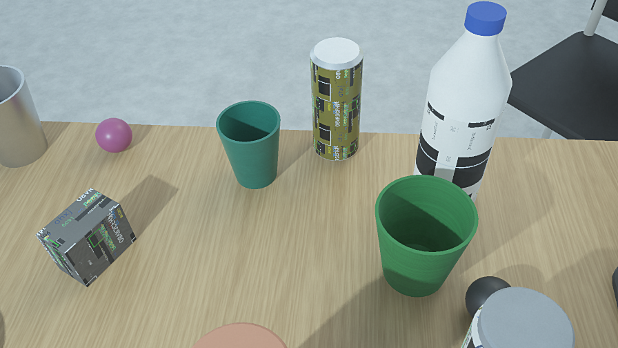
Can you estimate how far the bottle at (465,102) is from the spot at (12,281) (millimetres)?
453
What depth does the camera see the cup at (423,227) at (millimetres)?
495
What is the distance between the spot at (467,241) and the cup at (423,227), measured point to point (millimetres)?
86
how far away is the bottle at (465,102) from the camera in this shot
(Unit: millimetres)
432
